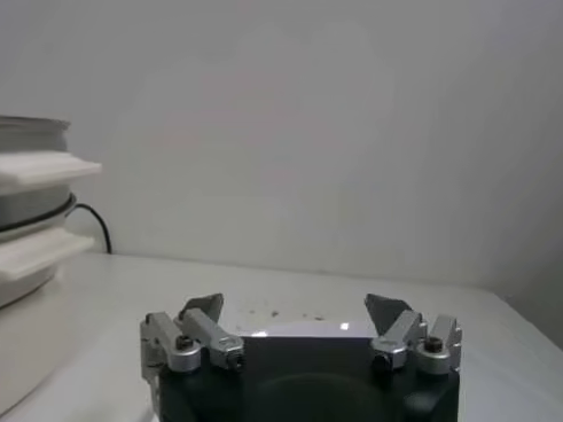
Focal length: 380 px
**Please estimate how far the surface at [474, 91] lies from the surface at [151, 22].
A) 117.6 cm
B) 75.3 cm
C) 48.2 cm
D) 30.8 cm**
C)

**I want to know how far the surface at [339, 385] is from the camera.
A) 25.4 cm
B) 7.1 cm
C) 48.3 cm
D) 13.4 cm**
D)

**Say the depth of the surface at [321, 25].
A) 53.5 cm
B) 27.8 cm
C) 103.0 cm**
A)

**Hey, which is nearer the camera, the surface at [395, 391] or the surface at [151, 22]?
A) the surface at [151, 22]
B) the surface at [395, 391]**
B)

